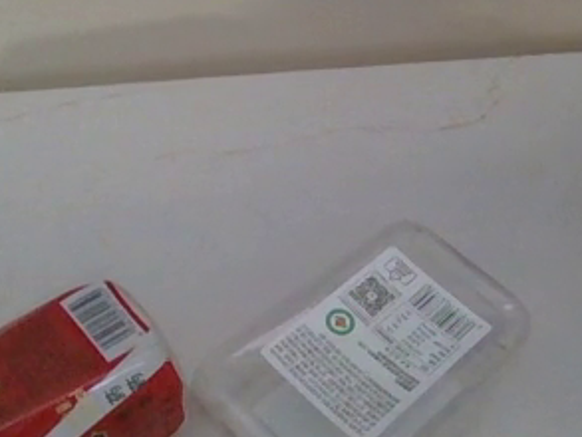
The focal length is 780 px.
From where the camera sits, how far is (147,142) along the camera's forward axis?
467mm

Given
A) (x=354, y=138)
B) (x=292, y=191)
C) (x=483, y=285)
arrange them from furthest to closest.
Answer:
1. (x=354, y=138)
2. (x=292, y=191)
3. (x=483, y=285)

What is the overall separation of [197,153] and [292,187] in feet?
0.197

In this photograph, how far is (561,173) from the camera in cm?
48.0

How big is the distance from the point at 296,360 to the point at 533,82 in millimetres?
316

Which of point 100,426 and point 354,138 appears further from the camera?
point 354,138

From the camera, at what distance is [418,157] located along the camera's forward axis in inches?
18.82

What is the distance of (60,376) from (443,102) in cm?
32.2

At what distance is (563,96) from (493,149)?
85 mm

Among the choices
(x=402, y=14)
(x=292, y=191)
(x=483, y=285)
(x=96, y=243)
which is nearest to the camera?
(x=483, y=285)

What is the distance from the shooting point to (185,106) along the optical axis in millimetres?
490

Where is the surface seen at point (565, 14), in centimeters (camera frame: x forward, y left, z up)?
(55.3, -19.6, 14.5)

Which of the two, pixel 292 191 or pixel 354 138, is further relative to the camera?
pixel 354 138

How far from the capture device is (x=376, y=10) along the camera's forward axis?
0.513 metres

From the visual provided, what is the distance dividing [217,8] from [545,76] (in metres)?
0.232

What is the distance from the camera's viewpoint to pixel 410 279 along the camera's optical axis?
34.8 cm

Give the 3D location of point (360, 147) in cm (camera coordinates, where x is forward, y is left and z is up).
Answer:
(47.9, -4.3, 4.3)

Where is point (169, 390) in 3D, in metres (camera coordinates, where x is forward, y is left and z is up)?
(0.308, 0.047, -0.068)

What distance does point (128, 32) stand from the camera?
484mm

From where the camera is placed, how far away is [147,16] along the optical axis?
0.479 m

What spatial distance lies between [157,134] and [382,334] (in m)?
0.209

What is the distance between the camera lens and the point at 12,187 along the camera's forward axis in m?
0.435
